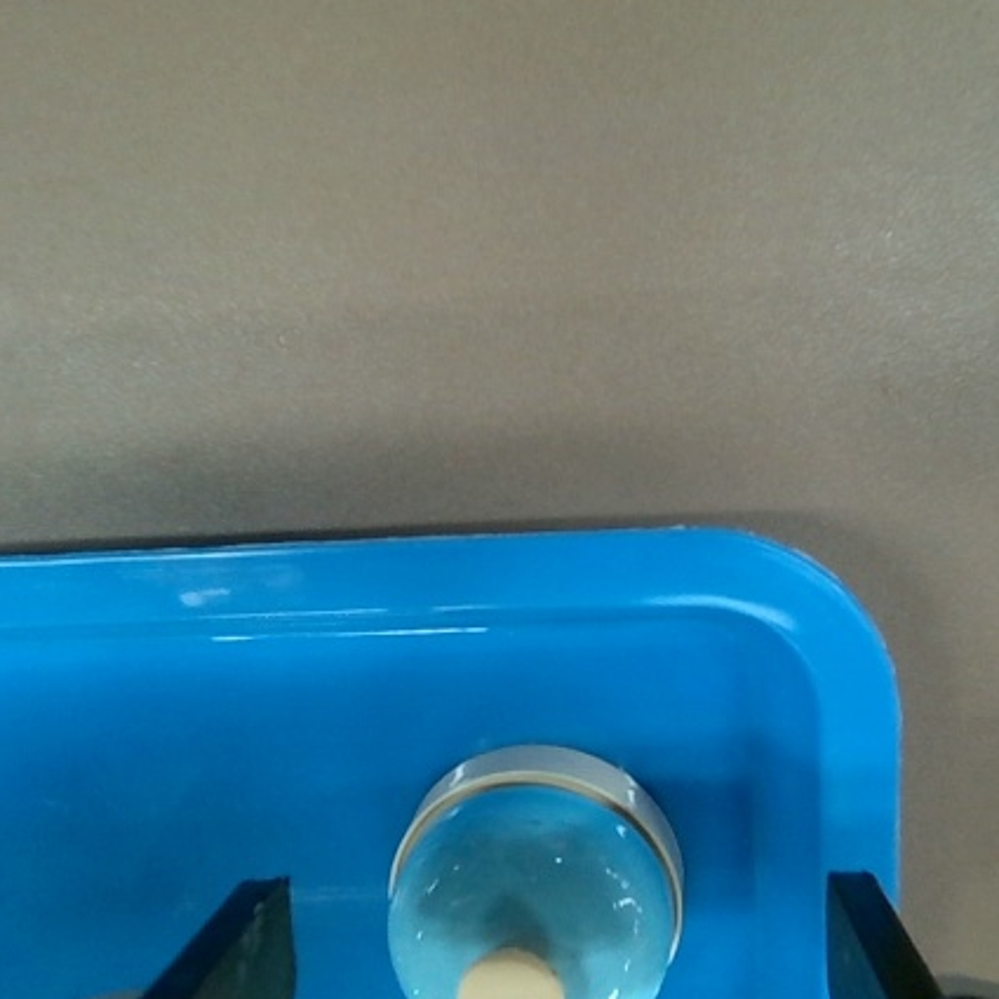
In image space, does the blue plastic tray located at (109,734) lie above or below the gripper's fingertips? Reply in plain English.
In the image, the blue plastic tray located at (109,734) is above the gripper's fingertips.
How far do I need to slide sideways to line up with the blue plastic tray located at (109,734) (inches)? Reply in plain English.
For the fingers to line up with the blue plastic tray located at (109,734), the hand should shift 4.1 inches to the left.
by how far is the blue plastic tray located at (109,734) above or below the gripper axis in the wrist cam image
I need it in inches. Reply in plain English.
To line the gripper up with the blue plastic tray located at (109,734) in its own frame, it must move 0.6 inches up.
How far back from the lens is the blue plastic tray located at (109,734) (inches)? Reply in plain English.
The blue plastic tray located at (109,734) sits 8.0 inches from the camera.
